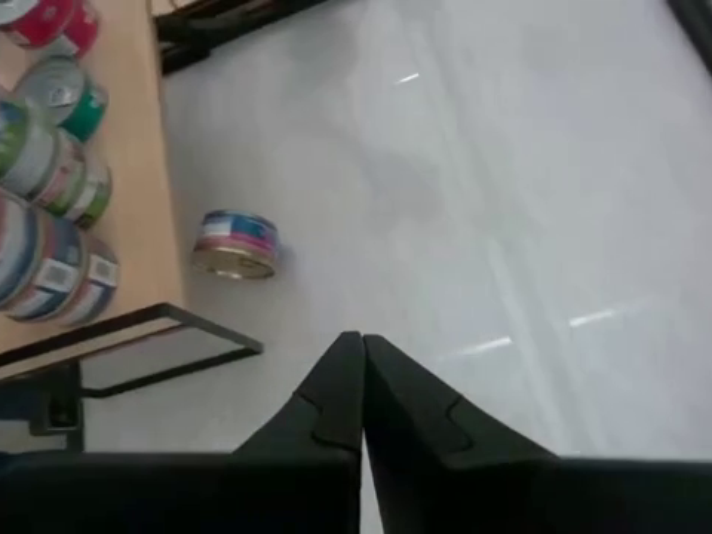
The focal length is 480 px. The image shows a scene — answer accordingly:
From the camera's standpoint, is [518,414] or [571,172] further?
[571,172]

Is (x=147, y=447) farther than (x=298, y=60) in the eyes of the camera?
No

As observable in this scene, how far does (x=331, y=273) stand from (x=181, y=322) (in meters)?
0.183

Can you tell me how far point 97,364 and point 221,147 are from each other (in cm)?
29.8

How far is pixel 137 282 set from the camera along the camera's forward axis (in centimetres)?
37.9

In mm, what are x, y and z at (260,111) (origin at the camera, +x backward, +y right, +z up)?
(-587, -119, 191)

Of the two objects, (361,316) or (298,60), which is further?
(298,60)

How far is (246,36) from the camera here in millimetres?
627

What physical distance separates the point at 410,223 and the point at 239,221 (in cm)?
17.3

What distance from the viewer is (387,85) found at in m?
0.555

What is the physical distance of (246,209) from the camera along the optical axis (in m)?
0.552

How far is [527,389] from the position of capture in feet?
1.423

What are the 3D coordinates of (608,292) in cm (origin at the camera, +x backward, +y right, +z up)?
(-44.1, 22.3, -2.3)

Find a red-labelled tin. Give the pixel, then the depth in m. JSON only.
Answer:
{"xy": [52, 22], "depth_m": 0.431}

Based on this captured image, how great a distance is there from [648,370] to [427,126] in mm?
312

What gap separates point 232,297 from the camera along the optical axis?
523 millimetres

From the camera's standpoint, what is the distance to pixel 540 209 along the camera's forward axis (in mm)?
476

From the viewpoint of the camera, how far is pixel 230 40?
2.074ft
